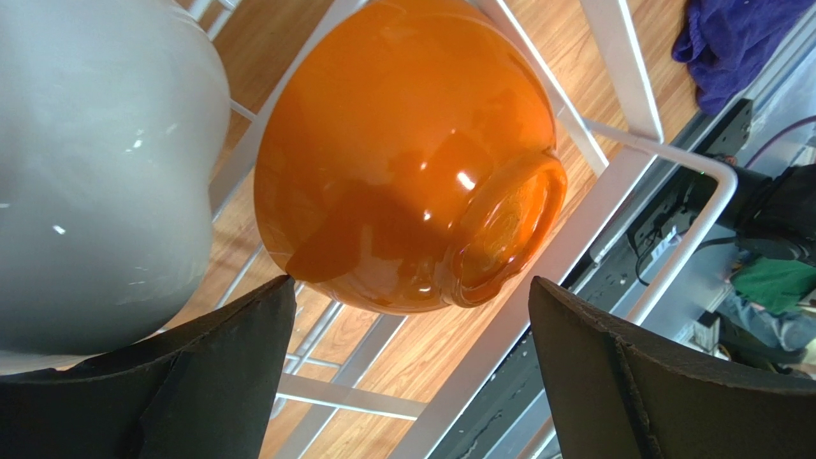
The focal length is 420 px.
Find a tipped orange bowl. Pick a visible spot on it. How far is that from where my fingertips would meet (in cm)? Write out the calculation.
Where the fingertips would meet: pixel (411, 286), depth ~ 14.9 cm
Tipped orange bowl: pixel (402, 143), depth ~ 10.4 cm
Ahead = object depth - fingertip depth = 10.4 - 14.9 = -4.5 cm
Right of the fingertips ~ -0.2 cm
Down from the fingertips ~ -4.1 cm
Distance = sqrt(ahead**2 + right**2 + down**2) = sqrt((-4.5)**2 + (-0.2)**2 + (-4.1)**2) = 6.1 cm
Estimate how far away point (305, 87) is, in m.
0.105
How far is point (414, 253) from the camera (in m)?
0.114
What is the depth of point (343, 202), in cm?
10.7
